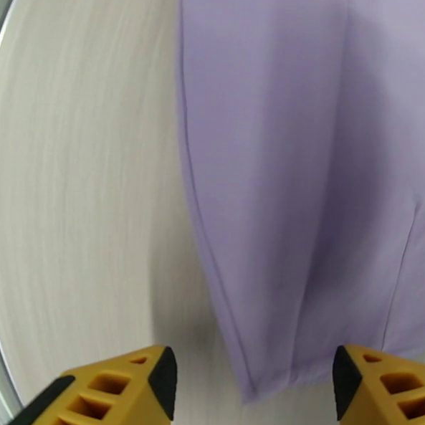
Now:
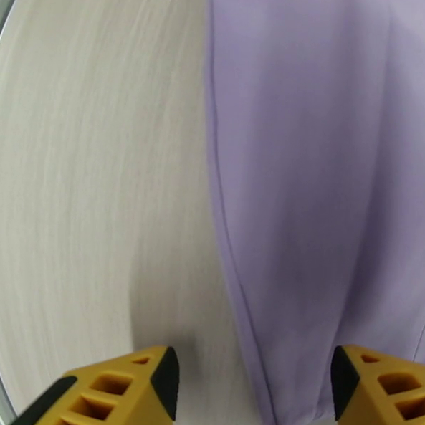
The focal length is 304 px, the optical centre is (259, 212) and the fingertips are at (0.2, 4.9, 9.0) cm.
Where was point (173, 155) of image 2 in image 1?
[151, 141]
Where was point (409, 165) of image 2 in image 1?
[365, 144]
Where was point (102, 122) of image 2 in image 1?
[91, 115]
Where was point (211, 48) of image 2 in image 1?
[181, 46]
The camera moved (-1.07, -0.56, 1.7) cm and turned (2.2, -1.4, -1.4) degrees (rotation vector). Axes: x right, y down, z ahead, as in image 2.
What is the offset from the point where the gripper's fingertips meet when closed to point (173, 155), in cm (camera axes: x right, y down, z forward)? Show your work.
Same point in image 1: (151, 141)
Lens distortion: too large to triangulate
Depth by eye ≈ 9.6 cm
Right of the camera = (x − centre x) × depth / focal length = (173 − 259) × 9.6 / 304 = -2.7 cm
Down from the camera = (y − centre y) × depth / focal length = (155 − 212) × 9.6 / 304 = -1.8 cm
Offset = (right, down, depth) − fingertips = (-2.7, -1.8, 9.6) − (0.2, 4.9, 9.0) = (-2.9, -6.7, 0.6) cm
If I closed now, would that point be between the fingertips? no
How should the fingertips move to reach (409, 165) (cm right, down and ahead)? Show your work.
Same point in image 1: (365, 144)
Lens distortion: too large to triangulate
Depth by eye ≈ 12.0 cm
Right of the camera ≈ 6.6 cm
Down from the camera ≈ -2.1 cm
Offset = (right, down, depth) − fingertips = (6.6, -2.1, 12.0) − (0.2, 4.9, 9.0) = (6.4, -7.0, 3.0) cm
If I closed now, would that point be between the fingertips? no
